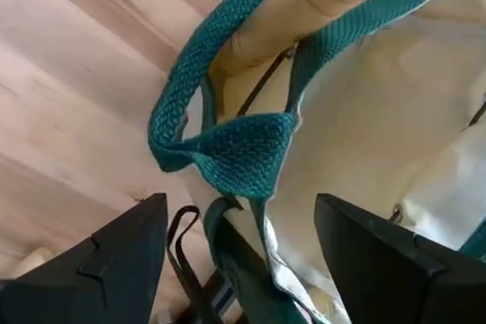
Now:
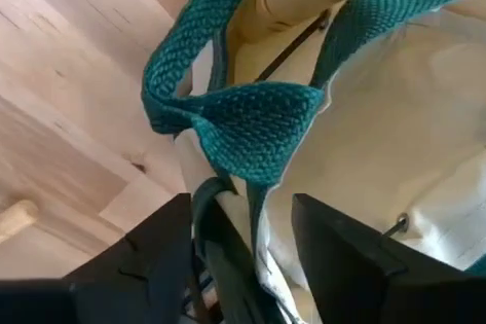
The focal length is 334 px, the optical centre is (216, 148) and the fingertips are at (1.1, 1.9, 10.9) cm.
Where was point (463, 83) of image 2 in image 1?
[431, 81]
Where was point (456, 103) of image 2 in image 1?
[428, 95]
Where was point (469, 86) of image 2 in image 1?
[436, 83]
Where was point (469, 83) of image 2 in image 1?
[435, 80]
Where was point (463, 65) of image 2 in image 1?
[427, 64]
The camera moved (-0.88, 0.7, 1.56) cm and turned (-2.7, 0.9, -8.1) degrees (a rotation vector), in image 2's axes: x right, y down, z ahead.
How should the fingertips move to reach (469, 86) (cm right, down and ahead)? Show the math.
Match in image 1: (436, 83)
Lens distortion: small
Without the rotation = (436, 83) rotated by (2.7, -0.9, 8.1) degrees = (438, 99)
Parallax in x = 438 - 469 = -31 px
Pixels from centre = 438 - 216 = 222 px
Depth = (focal length · move right - pixels from centre · move ahead) / parallax = (334 · (-0.88) - 222 · 1.56) / (-31) = (-293.92 - 346.32) / (-31) = -640.24 / (-31) = 20.7 cm
Right of the camera ≈ 15.9 cm
Down from the camera ≈ -3.9 cm
Offset = (right, down, depth) - fingertips = (15.9, -3.9, 20.7) - (1.1, 1.9, 10.9) = (14.8, -5.8, 9.8) cm
Would closing now pinch that exact spot? no
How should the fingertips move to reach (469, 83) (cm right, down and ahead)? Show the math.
Match in image 1: (435, 80)
Lens distortion: small
Without the rotation = (435, 80) rotated by (2.7, -0.9, 8.1) degrees = (438, 96)
Parallax in x = 438 - 469 = -31 px
Pixels from centre = 438 - 216 = 222 px
Depth = (focal length · move right - pixels from centre · move ahead) / parallax = (334 · (-0.88) - 222 · 1.56) / (-31) = (-293.92 - 346.32) / (-31) = -640.24 / (-31) = 20.7 cm
Right of the camera ≈ 15.9 cm
Down from the camera ≈ -4.0 cm
Offset = (right, down, depth) - fingertips = (15.9, -4.0, 20.7) - (1.1, 1.9, 10.9) = (14.8, -5.9, 9.8) cm
Would closing now pinch that exact spot? no
